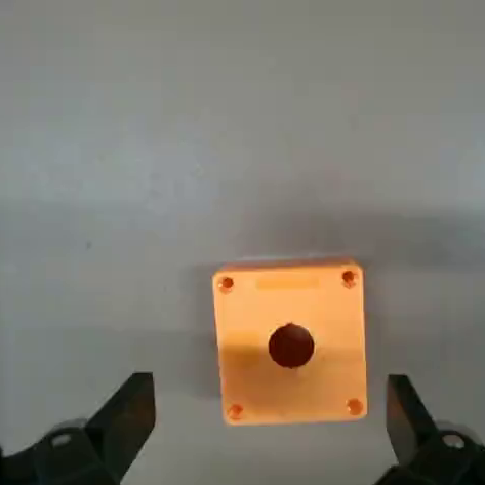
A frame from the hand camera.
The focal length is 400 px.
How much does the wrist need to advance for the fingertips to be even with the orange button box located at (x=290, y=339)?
~4.7 cm.
